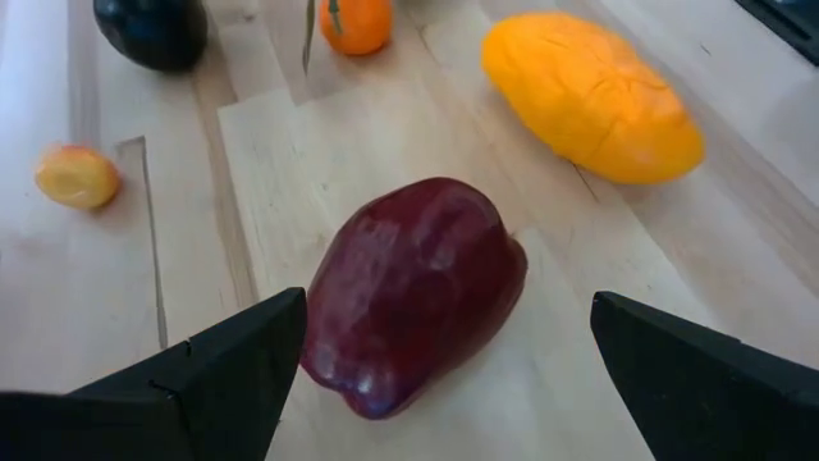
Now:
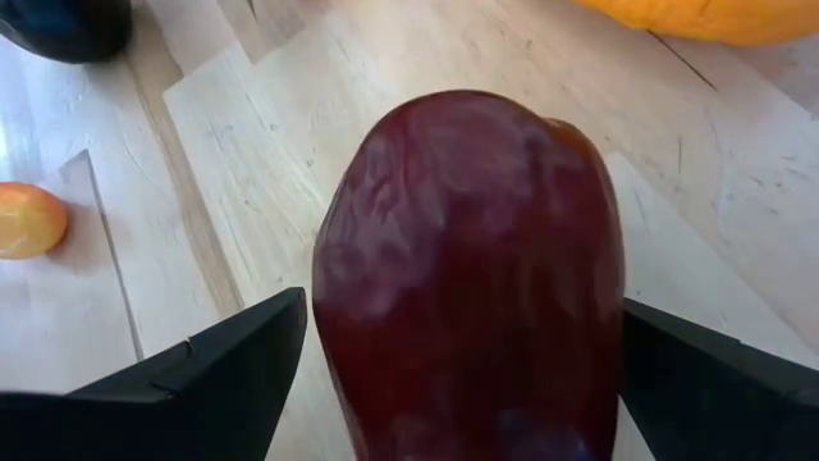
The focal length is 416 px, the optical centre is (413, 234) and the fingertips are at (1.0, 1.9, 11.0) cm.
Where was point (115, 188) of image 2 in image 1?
[163, 171]
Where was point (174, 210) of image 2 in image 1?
[210, 198]
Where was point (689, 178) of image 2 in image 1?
[573, 252]
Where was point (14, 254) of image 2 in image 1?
[70, 202]
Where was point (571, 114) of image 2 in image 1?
[510, 197]
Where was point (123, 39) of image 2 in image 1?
[196, 61]
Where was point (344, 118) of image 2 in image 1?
[356, 161]
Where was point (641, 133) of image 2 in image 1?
[551, 220]
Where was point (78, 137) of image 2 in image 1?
[138, 125]
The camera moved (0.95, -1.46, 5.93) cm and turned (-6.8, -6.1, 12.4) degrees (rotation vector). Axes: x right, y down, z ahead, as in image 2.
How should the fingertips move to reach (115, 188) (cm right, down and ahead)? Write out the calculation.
In image 1: (163, 171)
Lens distortion: small
Corrected for the turn = (163, 171) rotated by (6.8, 6.1, -12.4) degrees = (204, 174)
Shift in x = 204 - 115 = 89 px
Pixels from centre = 204 - 413 = -209 px
Depth = (focal length * move right - pixels from centre * move ahead) / shift = (416 * 0.95 - (-209) * 5.93) / 89 = (395.2 - (-1239.37)) / 89 = 1634.57 / 89 = 18.4 cm
Right of the camera = (x - centre x) * depth / focal length = (115 - 413) * 18.4 / 416 = -13.2 cm
Down from the camera = (y - centre y) * depth / focal length = (188 - 234) * 18.4 / 416 = -2.0 cm
Offset = (right, down, depth) - fingertips = (-13.2, -2.0, 18.4) - (1.0, 1.9, 11.0) = (-14.2, -3.9, 7.4) cm
Between the fingers? no
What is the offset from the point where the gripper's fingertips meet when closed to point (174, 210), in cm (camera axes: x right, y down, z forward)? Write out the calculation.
In image 1: (210, 198)
Lens distortion: small
Corrected for the turn = (210, 198) rotated by (6.8, 6.1, -12.4) degrees = (252, 189)
Shift in x = 252 - 174 = 78 px
Pixels from centre = 252 - 413 = -161 px
Depth = (focal length * move right - pixels from centre * move ahead) / shift = (416 * 0.95 - (-161) * 5.93) / 78 = (395.2 - (-954.73)) / 78 = 1349.93 / 78 = 17.3 cm
Right of the camera = (x - centre x) * depth / focal length = (174 - 413) * 17.3 / 416 = -9.9 cm
Down from the camera = (y - centre y) * depth / focal length = (210 - 234) * 17.3 / 416 = -1.0 cm
Offset = (right, down, depth) - fingertips = (-9.9, -1.0, 17.3) - (1.0, 1.9, 11.0) = (-10.9, -2.9, 6.3) cm
Between the fingers? no
